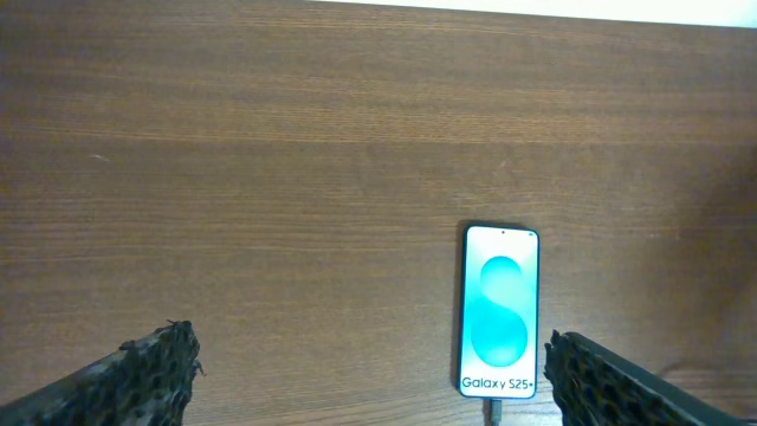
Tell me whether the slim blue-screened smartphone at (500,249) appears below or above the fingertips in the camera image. above
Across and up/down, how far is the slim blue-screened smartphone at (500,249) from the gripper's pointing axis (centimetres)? 11.8 right, 12.2 down
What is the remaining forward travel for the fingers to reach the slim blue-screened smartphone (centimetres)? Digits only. 24.8
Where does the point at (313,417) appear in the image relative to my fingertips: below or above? below
